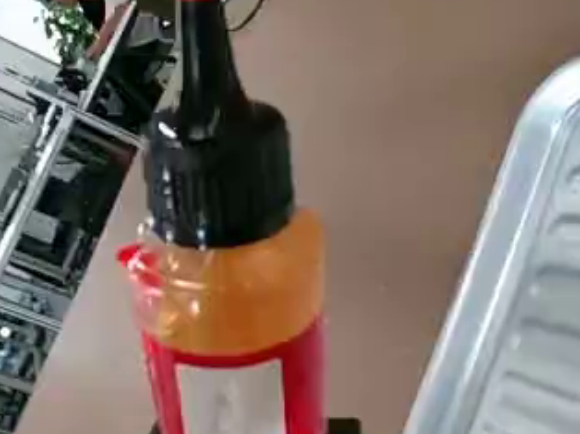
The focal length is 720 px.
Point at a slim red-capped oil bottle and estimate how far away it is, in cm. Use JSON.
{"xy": [228, 259], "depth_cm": 10.3}
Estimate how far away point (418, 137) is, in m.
0.392
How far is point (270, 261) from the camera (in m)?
0.104
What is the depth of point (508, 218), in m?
0.279
